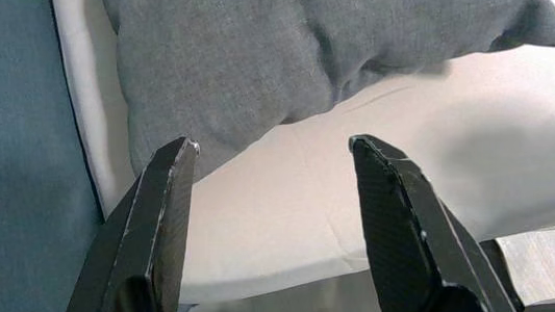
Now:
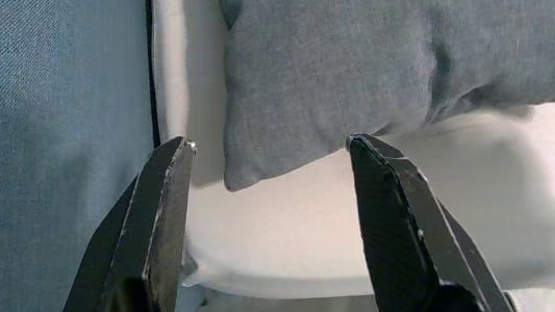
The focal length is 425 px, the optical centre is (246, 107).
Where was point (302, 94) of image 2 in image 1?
[188, 100]
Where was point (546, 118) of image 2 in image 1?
[462, 71]
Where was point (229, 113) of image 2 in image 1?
[128, 131]
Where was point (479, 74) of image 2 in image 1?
[363, 47]
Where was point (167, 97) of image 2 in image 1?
[85, 118]
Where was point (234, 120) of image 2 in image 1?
[132, 137]
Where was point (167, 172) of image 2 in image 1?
on the gripper
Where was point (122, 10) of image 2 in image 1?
[9, 42]
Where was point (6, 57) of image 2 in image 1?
out of view
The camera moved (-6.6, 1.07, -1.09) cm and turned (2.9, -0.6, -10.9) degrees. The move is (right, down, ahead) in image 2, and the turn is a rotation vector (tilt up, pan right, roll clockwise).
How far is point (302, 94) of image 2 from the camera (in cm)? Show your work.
Same point in image 1: (188, 100)
Lens distortion: small
Corrected for the turn = (188, 100) rotated by (-2.9, 0.6, 10.9) degrees = (193, 111)
Parallax in x = 193 - 302 = -109 px
Pixels from centre = 193 - 246 = -53 px
Depth = (focal length * move right - pixels from centre * move ahead) / parallax = (425 * (-6.6) - (-53) * (-1.09)) / (-109) = (-2805 - 57.77) / (-109) = -2862.77 / (-109) = 26.3 cm
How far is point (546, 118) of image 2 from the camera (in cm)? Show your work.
Same point in image 1: (462, 71)
Lens distortion: small
Corrected for the turn = (462, 71) rotated by (-2.9, 0.6, 10.9) degrees = (468, 134)
Parallax in x = 468 - 546 = -78 px
Pixels from centre = 468 - 246 = 222 px
Depth = (focal length * move right - pixels from centre * move ahead) / parallax = (425 * (-6.6) - 222 * (-1.09)) / (-78) = (-2805 - (-241.98)) / (-78) = -2563.02 / (-78) = 32.9 cm
